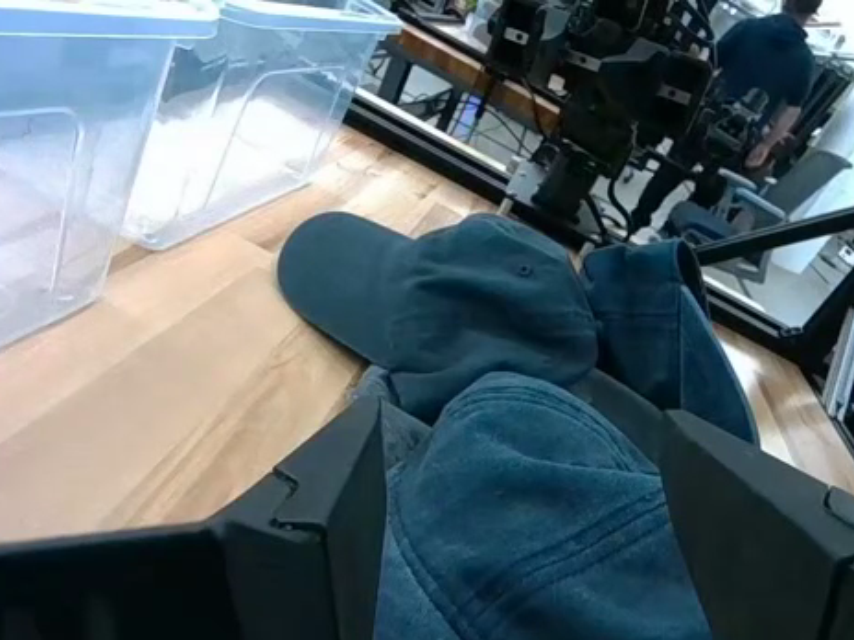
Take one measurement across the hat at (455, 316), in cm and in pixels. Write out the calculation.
True size ~ 17.6 cm
Edge pixels: (300, 315), (592, 318)
Size in pixels = sqrt((592 - 300)**2 + (318 - 315)**2) = 292 px
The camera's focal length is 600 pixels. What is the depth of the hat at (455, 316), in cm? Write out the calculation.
Depth = focal length * true size / size in pixels = 600 * 17.6 / 292 = 36.2 cm
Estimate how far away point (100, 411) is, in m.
0.249
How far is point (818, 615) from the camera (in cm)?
6.2
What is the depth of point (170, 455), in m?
0.248
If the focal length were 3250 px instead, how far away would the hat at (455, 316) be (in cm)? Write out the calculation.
Depth = focal length * true size / size in pixels = 3250 * 17.6 / 292 = 195.9 cm
